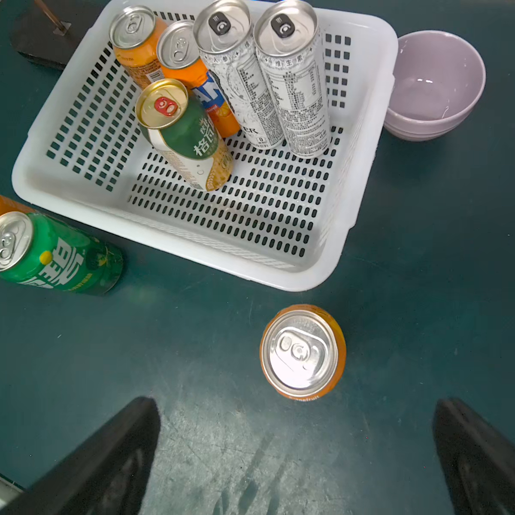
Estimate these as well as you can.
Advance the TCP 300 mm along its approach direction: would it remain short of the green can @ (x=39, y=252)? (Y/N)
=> N.
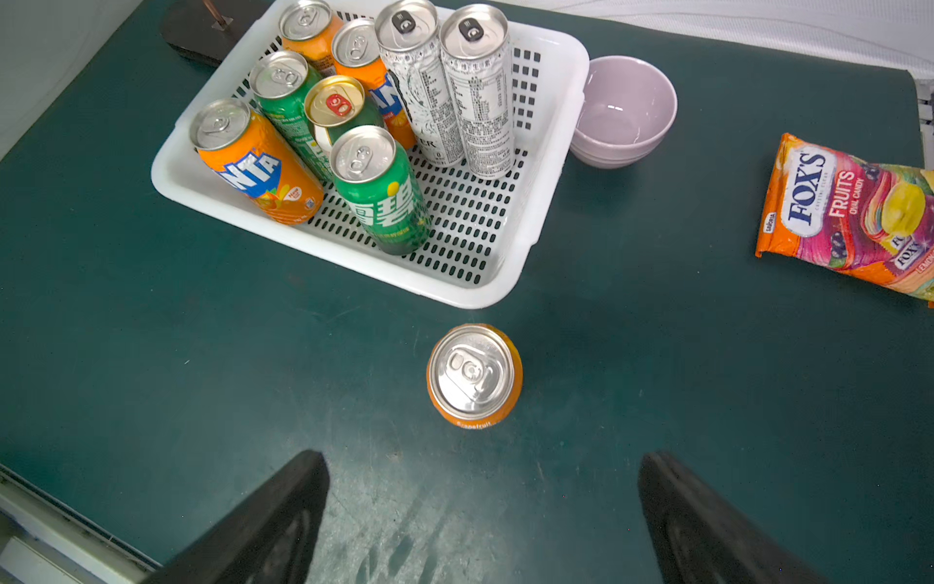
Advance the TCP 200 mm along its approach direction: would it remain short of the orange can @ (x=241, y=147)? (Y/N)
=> Y.
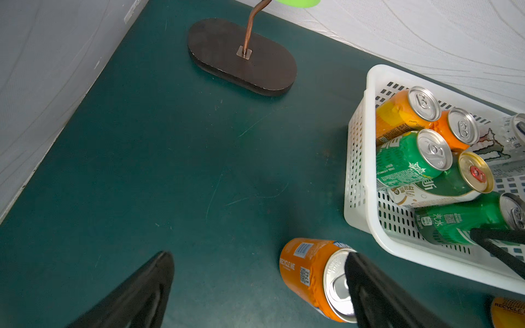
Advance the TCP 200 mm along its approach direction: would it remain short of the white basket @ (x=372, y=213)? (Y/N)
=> N.
